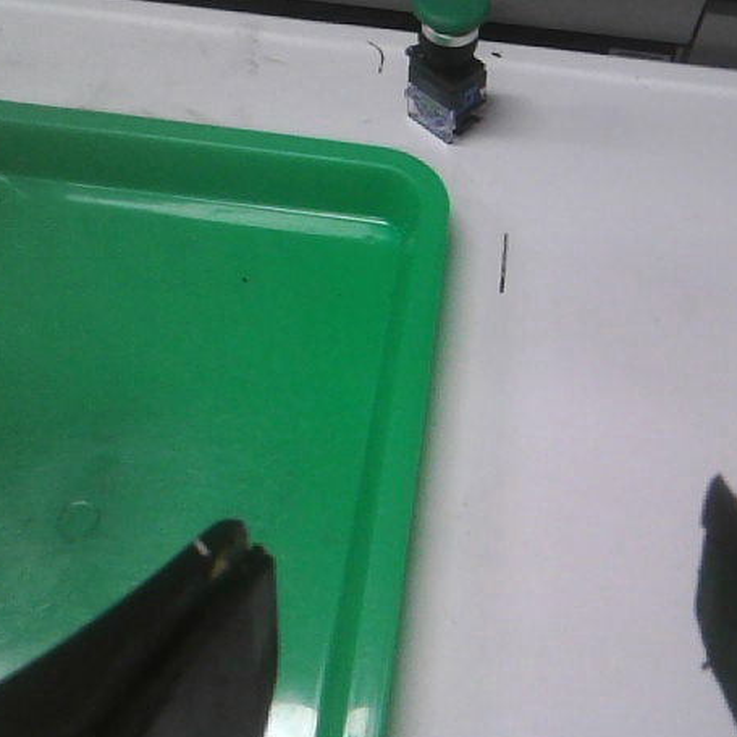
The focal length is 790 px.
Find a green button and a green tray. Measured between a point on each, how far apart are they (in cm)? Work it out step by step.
Green button: at (464, 13), depth ≈ 38.7 cm
Green tray: at (196, 307), depth ≈ 37.1 cm
Gap across the image ≈ 19.0 cm
Depth gap = 38.7 - 37.1 = 1.6 cm
Straight-line distance = √(gap across the image² + depth gap²) = √(19.0² + 1.6²) = 19.1 cm
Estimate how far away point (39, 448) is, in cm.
33.0
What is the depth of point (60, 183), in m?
0.401
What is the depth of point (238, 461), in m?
0.335
